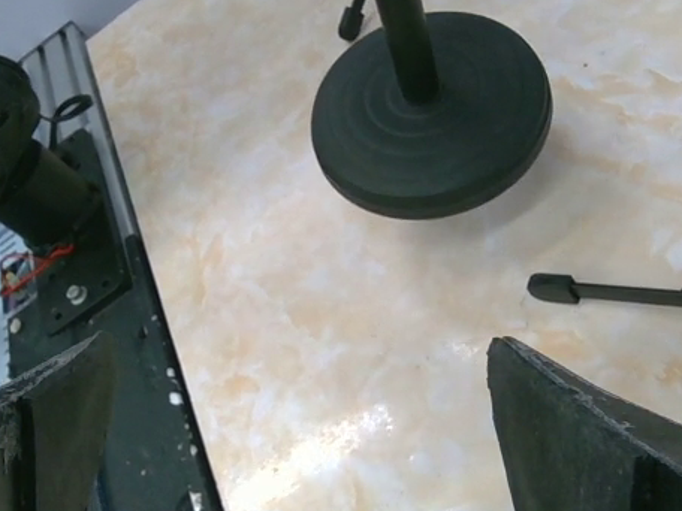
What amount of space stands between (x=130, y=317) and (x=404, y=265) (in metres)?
0.185

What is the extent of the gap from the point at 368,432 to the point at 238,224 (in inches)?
6.75

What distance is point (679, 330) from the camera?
27.2cm

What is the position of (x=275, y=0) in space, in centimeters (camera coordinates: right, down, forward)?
(-5.4, -21.1, 53.5)

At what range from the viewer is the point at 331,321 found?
34.8 cm

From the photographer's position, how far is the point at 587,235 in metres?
0.311

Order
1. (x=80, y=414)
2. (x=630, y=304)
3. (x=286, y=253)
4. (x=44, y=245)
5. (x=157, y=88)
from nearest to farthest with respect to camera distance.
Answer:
(x=80, y=414)
(x=630, y=304)
(x=286, y=253)
(x=44, y=245)
(x=157, y=88)

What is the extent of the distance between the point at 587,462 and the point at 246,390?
268 mm

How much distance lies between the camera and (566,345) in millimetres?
288

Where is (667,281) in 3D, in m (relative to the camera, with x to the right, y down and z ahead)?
(0.141, 0.011, 0.284)

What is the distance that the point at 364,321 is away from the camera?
13.35 inches

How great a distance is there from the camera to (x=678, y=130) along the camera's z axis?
32.0 centimetres

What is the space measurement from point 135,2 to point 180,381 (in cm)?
49.4

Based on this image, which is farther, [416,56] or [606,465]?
[416,56]

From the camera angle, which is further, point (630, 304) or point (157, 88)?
point (157, 88)

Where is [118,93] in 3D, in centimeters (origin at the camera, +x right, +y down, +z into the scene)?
(-19.8, -14.4, 57.0)

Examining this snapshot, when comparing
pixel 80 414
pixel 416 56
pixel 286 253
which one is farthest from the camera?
pixel 286 253

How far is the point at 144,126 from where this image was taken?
0.525 metres

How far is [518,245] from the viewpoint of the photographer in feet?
1.063

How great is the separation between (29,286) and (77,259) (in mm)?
46

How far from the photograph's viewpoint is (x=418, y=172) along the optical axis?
10.88 inches

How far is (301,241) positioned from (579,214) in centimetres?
15.6

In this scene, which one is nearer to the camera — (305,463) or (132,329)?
(305,463)
